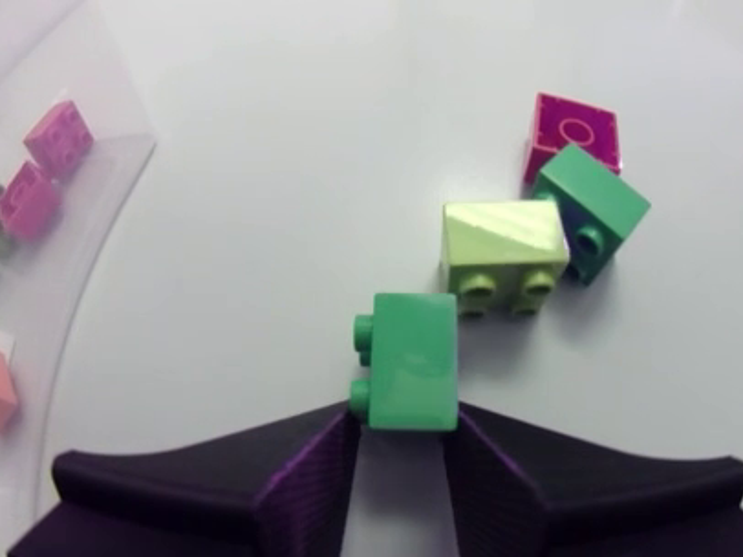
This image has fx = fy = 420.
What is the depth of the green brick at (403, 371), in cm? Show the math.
Actual span ≈ 2.9 cm
Endpoints: (403, 294), (403, 429)
Span in pixels = 429 - 294 = 135 px
Distance from the camera = focal length · actual span / span in pixels = 420 · 2.9 / 135 = 9.0 cm
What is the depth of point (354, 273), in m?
0.135
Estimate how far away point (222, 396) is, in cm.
12.1
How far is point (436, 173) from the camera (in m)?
0.150
